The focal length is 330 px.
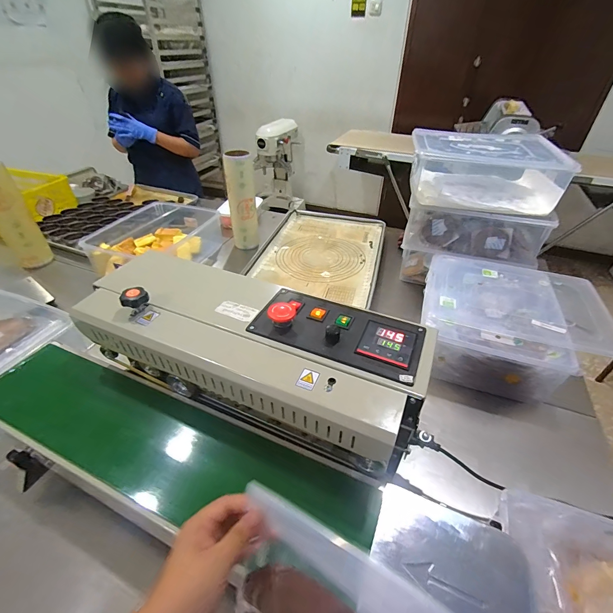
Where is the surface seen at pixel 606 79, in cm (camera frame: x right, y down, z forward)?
(174.1, -131.8, 188.8)

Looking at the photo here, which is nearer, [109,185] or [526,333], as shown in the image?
[526,333]

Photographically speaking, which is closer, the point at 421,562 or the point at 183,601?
the point at 183,601

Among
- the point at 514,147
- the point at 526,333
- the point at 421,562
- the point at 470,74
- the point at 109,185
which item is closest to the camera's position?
the point at 421,562

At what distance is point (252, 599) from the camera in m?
0.306

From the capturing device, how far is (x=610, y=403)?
1522 mm

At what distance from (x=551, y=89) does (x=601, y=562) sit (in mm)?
2597

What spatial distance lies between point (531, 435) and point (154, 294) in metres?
0.728

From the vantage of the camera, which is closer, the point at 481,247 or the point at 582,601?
the point at 582,601

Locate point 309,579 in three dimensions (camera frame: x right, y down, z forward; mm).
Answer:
(2, 231, 275)

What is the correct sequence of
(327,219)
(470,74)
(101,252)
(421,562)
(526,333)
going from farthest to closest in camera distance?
(470,74) > (327,219) > (101,252) > (526,333) > (421,562)

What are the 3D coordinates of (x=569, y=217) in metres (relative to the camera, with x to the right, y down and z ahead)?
(1.423, -0.480, 1.758)

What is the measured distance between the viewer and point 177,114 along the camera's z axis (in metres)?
1.448

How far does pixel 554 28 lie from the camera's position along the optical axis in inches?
73.70

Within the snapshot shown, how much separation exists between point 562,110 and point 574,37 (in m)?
0.370

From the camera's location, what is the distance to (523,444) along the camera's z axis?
61.3cm

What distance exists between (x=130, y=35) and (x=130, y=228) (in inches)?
32.66

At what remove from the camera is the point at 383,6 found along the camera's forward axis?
7.098ft

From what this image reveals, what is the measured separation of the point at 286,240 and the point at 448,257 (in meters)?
0.568

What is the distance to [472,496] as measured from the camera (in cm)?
54.8

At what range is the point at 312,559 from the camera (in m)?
0.276

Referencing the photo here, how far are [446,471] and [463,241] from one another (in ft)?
1.997

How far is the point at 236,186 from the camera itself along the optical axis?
3.377 ft
